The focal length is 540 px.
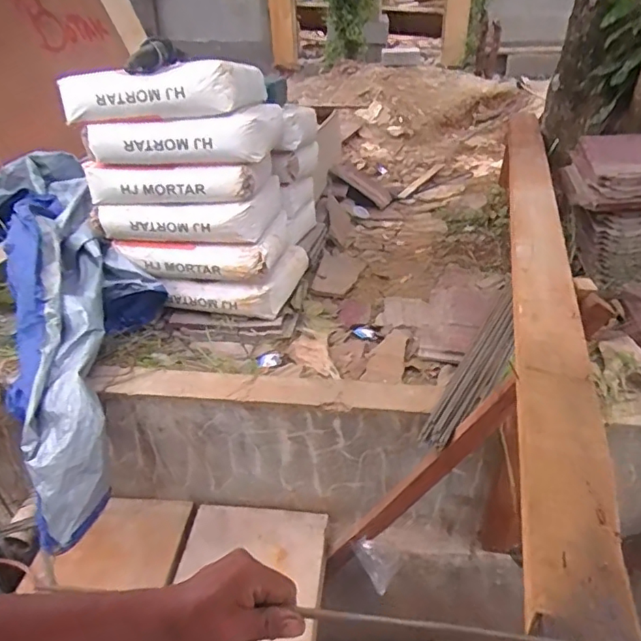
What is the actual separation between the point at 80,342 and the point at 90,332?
41 millimetres

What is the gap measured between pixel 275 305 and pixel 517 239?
2.573 ft

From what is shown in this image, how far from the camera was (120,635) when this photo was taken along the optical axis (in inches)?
16.40

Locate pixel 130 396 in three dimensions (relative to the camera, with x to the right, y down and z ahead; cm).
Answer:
(-51.9, 20.9, 150.0)

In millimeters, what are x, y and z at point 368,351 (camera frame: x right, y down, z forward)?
(154, 96, 1695)

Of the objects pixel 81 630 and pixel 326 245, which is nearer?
pixel 81 630

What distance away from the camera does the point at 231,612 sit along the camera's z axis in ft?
1.397

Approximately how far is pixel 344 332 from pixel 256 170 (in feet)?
1.905

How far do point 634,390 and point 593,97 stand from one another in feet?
3.324

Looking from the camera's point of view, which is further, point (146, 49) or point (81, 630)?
point (146, 49)

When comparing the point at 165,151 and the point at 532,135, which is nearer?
the point at 165,151

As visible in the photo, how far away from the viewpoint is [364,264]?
2134 mm

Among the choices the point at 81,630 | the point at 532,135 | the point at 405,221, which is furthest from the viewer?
the point at 405,221

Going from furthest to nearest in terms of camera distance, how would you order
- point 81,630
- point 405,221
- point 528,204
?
point 405,221, point 528,204, point 81,630

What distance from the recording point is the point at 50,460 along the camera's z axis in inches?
51.39

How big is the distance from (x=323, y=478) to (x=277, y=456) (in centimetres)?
16.0

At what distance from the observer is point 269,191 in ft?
5.833

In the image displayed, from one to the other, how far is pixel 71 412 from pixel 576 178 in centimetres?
163.9

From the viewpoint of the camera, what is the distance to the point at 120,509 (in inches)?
65.70

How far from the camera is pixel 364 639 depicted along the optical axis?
6.008 ft

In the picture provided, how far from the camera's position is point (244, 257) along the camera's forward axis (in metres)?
1.667

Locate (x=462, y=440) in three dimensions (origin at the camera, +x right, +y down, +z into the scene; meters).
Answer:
(0.349, 0.294, 1.307)

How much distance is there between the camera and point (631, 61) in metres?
1.622
